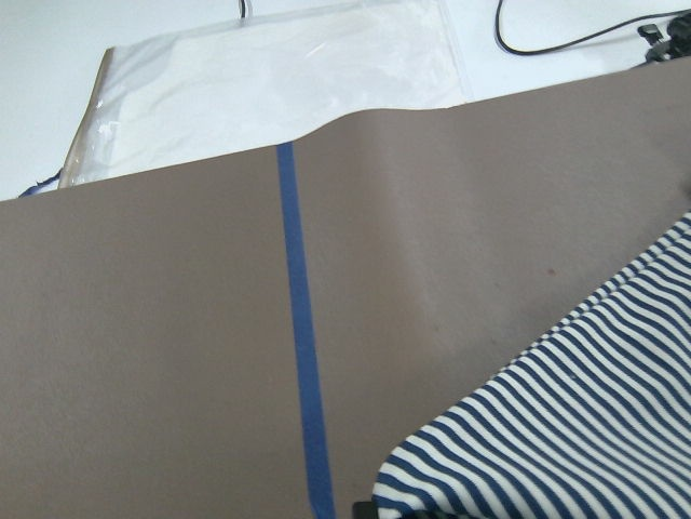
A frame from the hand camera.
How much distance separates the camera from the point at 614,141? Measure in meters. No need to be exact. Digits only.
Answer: 0.27
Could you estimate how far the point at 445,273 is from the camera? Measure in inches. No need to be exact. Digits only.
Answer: 10
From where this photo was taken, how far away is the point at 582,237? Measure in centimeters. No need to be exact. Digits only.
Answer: 25
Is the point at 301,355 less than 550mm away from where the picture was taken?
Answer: yes
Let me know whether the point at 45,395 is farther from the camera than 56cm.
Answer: no
